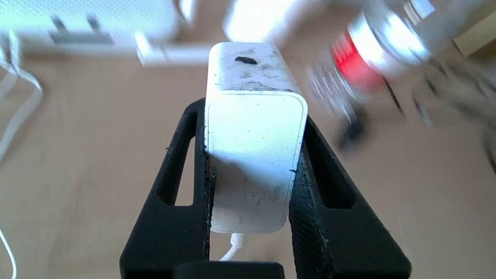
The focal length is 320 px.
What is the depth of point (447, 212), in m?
0.386
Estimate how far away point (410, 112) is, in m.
0.460
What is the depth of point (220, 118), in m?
0.094
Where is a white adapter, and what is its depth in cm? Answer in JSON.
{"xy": [255, 112], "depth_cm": 9.3}
